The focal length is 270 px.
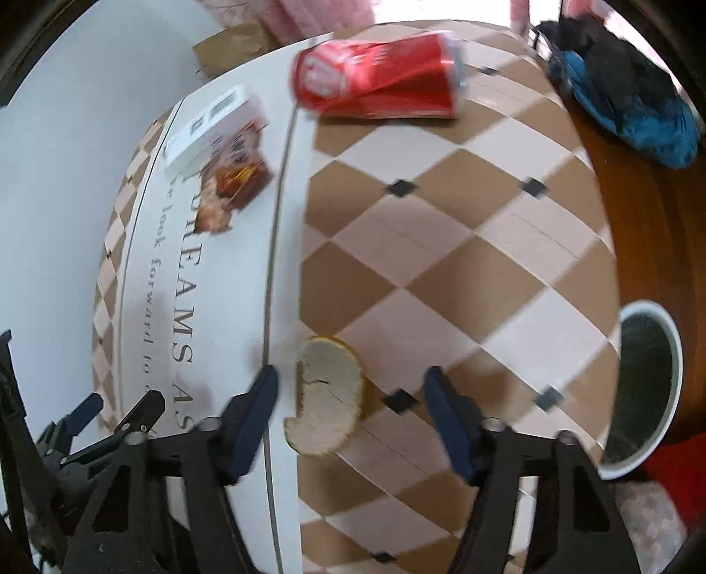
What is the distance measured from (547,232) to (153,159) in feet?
1.367

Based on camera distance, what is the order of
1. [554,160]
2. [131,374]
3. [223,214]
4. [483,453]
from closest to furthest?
[483,453]
[554,160]
[223,214]
[131,374]

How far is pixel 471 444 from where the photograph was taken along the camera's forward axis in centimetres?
6.7

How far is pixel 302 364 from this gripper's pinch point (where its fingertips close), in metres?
0.032

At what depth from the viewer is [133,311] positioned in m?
0.210

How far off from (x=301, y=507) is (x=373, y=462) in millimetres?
63

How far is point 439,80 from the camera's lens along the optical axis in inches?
4.16

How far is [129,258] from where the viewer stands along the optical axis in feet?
0.749

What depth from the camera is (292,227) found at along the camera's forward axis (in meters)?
0.162

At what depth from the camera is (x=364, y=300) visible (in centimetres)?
14.3

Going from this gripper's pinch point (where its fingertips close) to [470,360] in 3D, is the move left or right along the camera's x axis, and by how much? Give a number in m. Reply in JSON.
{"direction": "right", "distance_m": 0.057}

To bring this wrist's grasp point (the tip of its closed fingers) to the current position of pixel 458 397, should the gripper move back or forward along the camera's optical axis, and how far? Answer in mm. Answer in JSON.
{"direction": "back", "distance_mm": 41}

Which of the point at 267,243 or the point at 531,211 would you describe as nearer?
the point at 531,211

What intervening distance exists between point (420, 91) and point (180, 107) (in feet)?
1.172

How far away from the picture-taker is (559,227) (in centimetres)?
11.5

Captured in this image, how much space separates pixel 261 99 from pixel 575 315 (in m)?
0.296

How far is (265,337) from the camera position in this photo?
0.156 metres

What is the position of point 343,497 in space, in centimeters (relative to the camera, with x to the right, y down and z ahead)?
(-0.5, 11.6, 13.0)

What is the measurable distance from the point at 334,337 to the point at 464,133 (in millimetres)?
148

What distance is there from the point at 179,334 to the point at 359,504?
0.575 feet

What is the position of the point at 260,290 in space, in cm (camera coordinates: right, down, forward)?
(-5.5, -0.6, 16.2)

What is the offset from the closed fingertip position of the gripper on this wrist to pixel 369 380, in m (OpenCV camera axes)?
(0.008, 0.005, 0.008)

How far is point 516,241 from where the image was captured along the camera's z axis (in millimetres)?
122

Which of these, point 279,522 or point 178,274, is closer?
point 279,522

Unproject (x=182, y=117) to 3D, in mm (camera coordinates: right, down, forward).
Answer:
(-222, -240, 247)

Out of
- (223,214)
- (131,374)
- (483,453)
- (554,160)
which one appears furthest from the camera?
(131,374)

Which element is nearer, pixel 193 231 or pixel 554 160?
pixel 554 160
